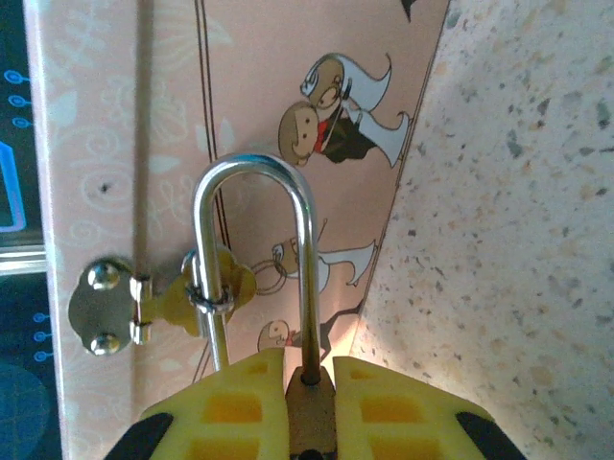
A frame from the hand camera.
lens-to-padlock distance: 7.6 centimetres.
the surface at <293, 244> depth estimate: 10.0 centimetres.
